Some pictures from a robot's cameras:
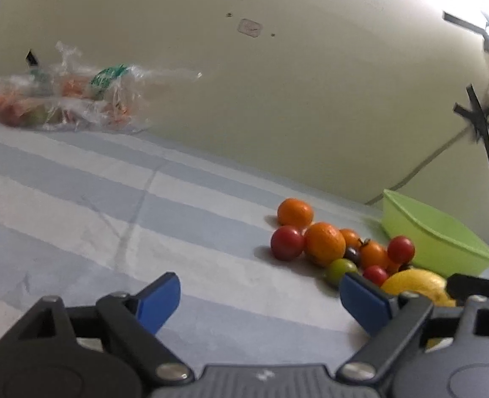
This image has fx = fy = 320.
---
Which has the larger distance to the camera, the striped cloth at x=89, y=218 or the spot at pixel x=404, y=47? spot at pixel x=404, y=47
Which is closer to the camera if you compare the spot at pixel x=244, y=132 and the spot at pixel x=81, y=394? spot at pixel x=81, y=394
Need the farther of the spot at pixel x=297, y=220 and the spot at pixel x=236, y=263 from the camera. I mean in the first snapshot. spot at pixel x=297, y=220
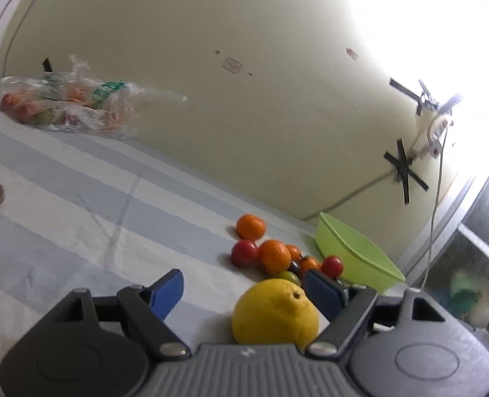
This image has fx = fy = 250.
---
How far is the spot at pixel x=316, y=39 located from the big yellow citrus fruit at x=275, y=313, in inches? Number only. 20.6
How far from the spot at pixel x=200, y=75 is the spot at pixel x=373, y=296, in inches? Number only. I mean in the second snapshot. 19.0
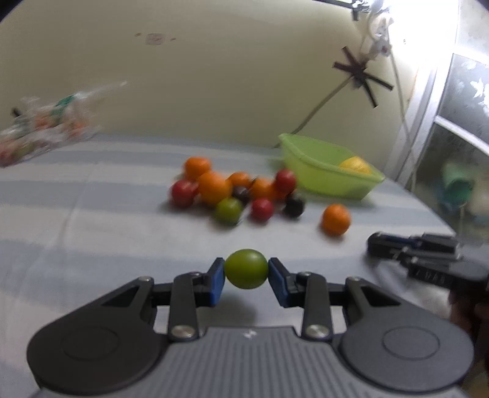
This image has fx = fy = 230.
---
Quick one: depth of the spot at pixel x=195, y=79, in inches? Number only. 16.7
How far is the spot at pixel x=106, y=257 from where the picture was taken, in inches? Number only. 6.9
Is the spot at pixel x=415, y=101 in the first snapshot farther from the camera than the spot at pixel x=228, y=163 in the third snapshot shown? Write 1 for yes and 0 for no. 1
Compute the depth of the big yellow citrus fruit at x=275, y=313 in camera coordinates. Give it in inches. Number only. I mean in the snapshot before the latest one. 5.6
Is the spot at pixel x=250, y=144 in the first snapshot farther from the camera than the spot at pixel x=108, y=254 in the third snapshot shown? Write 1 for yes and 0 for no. 1
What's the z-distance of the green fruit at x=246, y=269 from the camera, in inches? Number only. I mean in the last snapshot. 5.4
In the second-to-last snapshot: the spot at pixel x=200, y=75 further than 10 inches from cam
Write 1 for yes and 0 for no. 1
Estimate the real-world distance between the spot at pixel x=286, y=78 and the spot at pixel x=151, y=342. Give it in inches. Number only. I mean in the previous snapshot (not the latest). 20.4
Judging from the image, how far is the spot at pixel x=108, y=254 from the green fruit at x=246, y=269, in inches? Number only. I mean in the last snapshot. 5.3
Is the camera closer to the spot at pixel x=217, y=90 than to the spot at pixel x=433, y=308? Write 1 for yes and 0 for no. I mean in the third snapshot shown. 0
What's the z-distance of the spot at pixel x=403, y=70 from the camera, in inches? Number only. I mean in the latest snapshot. 19.4
